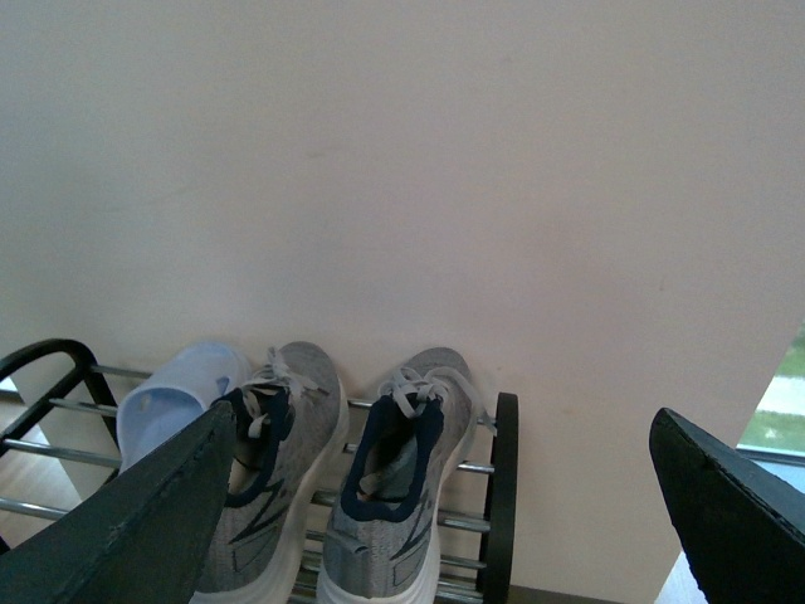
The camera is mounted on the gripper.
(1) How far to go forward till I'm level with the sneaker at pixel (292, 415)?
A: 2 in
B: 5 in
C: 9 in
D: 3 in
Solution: C
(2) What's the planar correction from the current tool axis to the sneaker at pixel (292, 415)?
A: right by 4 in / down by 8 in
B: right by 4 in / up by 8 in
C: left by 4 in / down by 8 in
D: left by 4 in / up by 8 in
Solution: C
